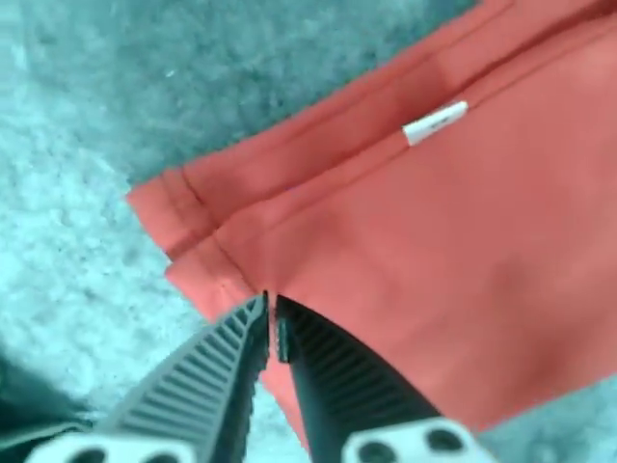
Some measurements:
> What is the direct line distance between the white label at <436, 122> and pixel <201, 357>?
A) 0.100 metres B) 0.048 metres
A) 0.100 metres
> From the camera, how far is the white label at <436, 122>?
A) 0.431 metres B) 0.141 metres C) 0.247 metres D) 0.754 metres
B) 0.141 metres
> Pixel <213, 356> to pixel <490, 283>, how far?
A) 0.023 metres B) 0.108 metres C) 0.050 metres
B) 0.108 metres
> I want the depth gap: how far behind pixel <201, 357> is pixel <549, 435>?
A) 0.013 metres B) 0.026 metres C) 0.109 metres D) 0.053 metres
C) 0.109 metres
